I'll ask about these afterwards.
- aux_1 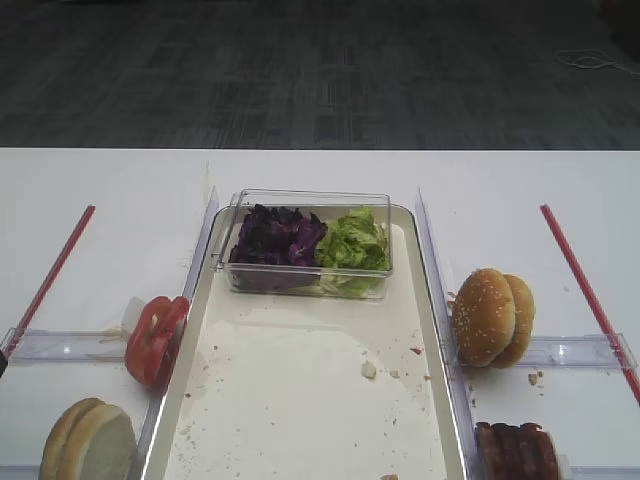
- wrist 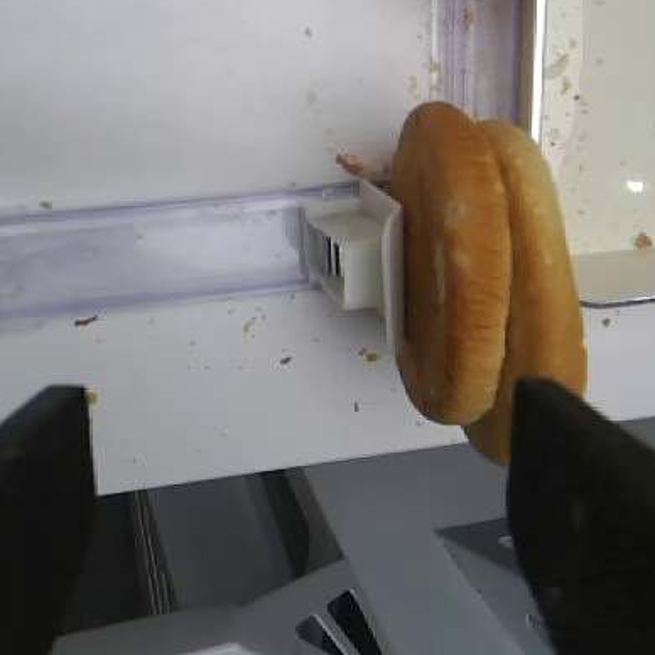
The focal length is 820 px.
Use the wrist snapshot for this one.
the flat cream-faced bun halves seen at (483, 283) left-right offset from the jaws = Right 4.2 cm.
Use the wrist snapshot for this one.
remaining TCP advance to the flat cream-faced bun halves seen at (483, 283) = 6.7 cm.
